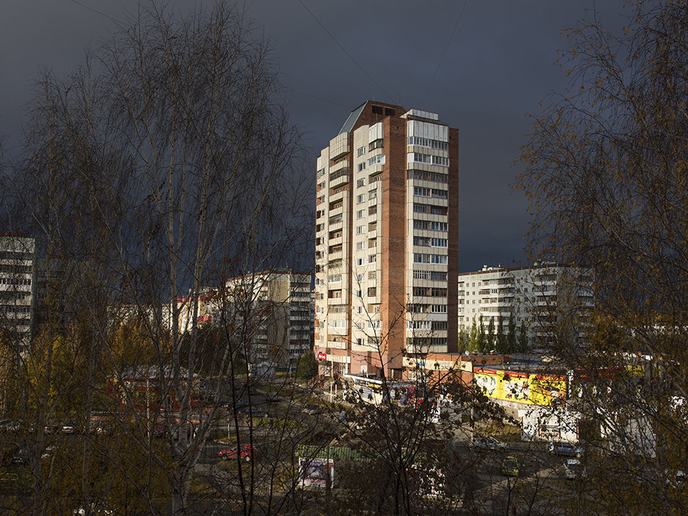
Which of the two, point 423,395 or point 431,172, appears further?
point 431,172

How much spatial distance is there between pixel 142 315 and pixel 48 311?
4330 millimetres

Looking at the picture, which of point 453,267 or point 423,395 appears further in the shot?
point 453,267

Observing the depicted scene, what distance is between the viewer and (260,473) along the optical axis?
5.53m

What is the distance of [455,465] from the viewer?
24.8 ft

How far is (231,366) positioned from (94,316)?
438cm

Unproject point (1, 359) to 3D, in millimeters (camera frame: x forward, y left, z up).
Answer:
(12331, 8371, -2480)

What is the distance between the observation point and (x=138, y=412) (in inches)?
234

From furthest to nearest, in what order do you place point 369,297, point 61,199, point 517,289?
point 369,297, point 61,199, point 517,289

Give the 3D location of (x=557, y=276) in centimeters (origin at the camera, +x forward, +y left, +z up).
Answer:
(772, -325, -27)

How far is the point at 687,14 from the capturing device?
563 cm

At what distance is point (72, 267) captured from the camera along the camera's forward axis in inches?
346

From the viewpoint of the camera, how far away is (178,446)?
5.76 m

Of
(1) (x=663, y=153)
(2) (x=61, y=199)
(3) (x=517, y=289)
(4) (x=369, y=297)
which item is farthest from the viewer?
(4) (x=369, y=297)

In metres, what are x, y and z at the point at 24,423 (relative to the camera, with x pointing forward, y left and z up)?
(8.14, 5.15, -2.66)

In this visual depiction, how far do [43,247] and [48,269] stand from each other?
2.11ft

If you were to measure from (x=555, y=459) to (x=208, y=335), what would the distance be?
245 inches

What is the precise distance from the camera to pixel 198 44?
21.5 feet

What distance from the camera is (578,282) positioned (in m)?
7.56

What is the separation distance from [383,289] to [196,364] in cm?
4076

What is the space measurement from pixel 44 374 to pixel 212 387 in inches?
174

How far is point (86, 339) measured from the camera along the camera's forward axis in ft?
28.5

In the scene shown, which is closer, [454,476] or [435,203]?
[454,476]
